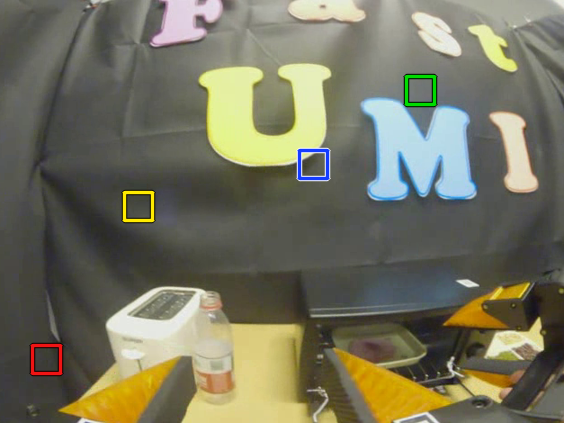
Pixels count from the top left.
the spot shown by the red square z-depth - 502 millimetres
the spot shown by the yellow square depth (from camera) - 693 millimetres
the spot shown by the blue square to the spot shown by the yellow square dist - 477 millimetres
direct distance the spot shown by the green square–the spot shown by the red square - 1445 millimetres
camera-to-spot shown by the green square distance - 752 millimetres
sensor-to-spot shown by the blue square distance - 729 millimetres
